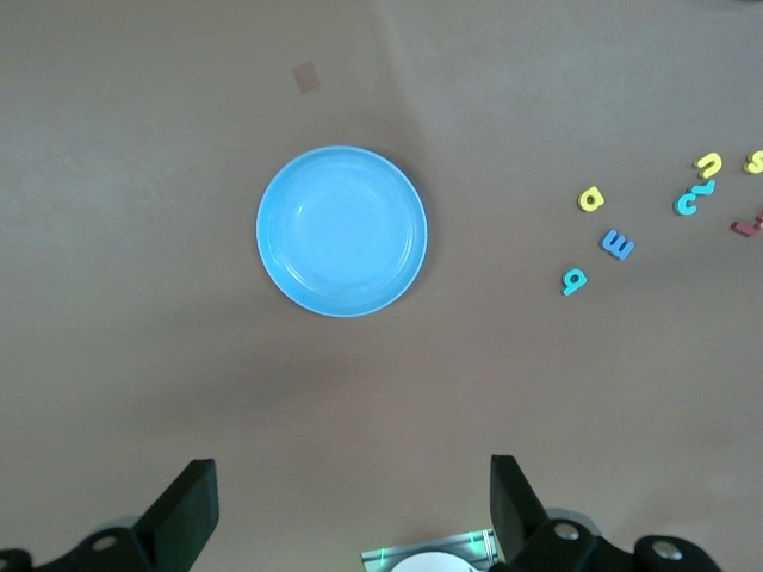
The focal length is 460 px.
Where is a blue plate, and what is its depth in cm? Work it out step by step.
Location: (340, 217)
Edge pixels: (256, 231), (426, 231)
Size in pixels = 426 - 256 = 170 px
Physical size ≈ 19.5 cm
Distance = focal length · physical size / size in pixels = 460 · 19.5 / 170 = 52.8 cm
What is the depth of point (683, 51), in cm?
50.3
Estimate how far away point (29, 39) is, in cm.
50.5
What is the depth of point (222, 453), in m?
0.629
